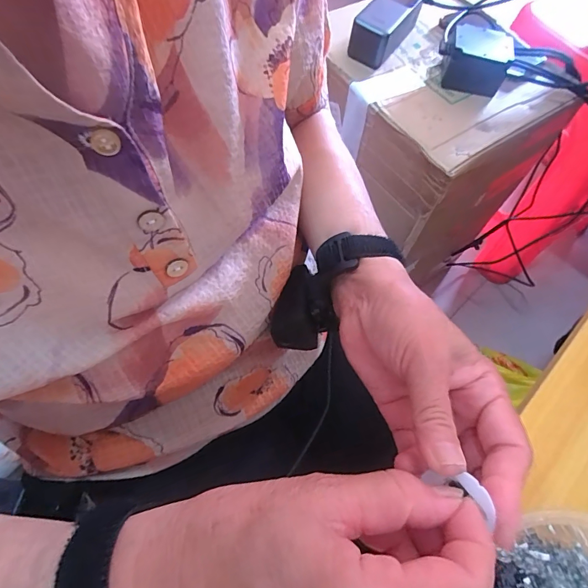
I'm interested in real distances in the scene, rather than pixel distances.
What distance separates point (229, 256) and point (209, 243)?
2.4 centimetres

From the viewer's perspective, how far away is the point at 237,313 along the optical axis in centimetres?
27.1

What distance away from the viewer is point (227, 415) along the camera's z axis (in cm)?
31.6

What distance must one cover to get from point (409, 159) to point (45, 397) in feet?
1.529

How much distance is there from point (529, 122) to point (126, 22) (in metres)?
0.527

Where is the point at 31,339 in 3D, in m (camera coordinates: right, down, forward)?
(-0.136, 0.023, 0.205)

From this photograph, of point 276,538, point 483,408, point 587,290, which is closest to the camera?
point 276,538

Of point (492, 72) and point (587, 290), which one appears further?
point (587, 290)

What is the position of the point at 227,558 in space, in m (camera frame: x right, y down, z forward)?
(-0.022, 0.088, 0.131)

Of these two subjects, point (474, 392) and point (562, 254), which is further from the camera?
point (562, 254)

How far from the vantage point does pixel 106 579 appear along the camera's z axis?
0.464 feet

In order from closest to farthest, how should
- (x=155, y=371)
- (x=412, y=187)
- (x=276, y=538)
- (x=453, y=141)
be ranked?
1. (x=276, y=538)
2. (x=155, y=371)
3. (x=453, y=141)
4. (x=412, y=187)

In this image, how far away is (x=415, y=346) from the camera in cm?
19.7

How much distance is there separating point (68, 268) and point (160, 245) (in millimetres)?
46

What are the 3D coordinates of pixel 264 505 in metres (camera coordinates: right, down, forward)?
(-0.010, 0.077, 0.143)

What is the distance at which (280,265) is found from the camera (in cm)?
27.5

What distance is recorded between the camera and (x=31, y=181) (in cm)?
17.3

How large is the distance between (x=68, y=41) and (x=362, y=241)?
0.184 meters

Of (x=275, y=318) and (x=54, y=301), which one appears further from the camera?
(x=275, y=318)

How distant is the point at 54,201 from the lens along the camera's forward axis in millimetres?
180

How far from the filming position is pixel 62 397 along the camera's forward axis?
23.2 cm

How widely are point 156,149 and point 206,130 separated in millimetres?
35

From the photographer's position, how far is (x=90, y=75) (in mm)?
147
